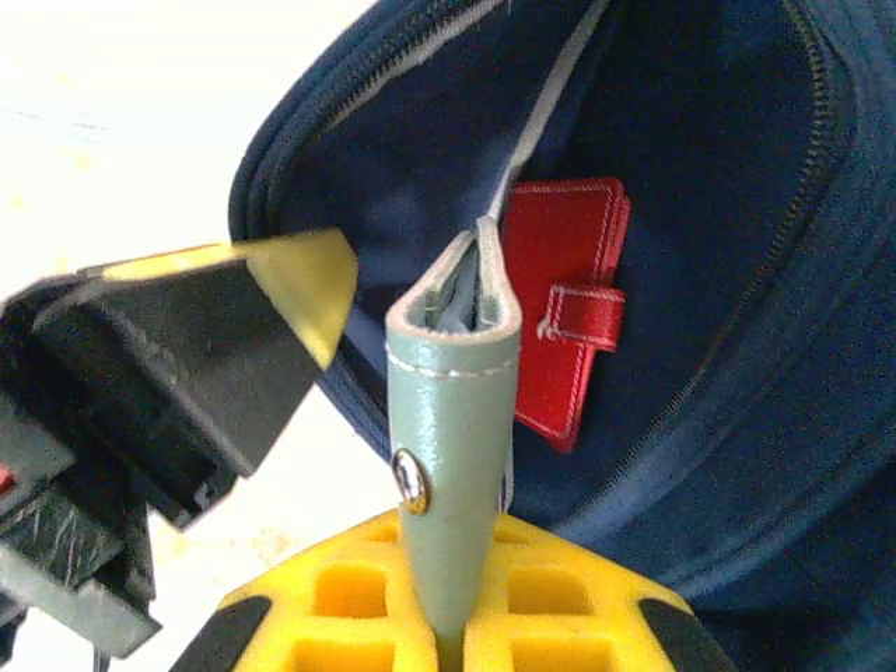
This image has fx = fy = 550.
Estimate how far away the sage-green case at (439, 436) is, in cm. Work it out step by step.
Physical span ≈ 1.3 cm
Endpoints: (391, 436), (511, 436)
Span in the image = 511 - 391 = 120 px
Depth = focal length * physical span / span in the image = 550 * 1.3 / 120 = 6.0 cm
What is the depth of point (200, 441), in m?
0.139
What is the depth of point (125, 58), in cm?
63.7
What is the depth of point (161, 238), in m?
0.752
